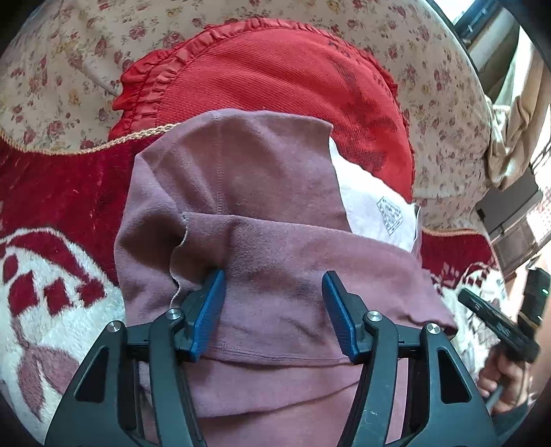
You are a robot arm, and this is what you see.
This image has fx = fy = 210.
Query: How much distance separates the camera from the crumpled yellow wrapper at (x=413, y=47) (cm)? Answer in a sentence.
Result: No crumpled yellow wrapper in view, so I can't say.
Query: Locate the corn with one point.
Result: I can't see the corn here.
Query: what is distance of the red frilled cushion at (x=275, y=75) to the camera
I need it in cm. Answer in a sentence.
Result: Looking through the camera, the red frilled cushion at (x=275, y=75) is about 14.7 centimetres away.
